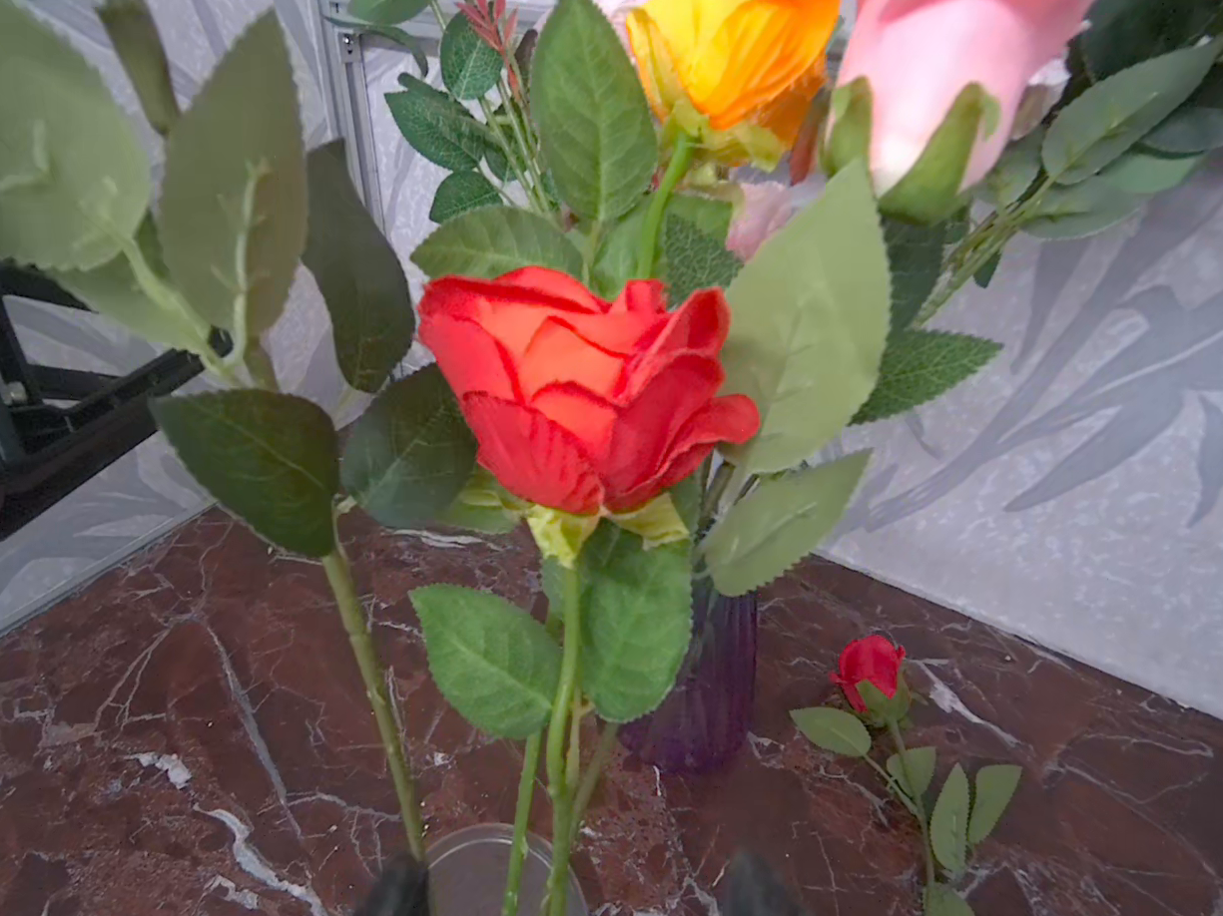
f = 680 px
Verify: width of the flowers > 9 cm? no
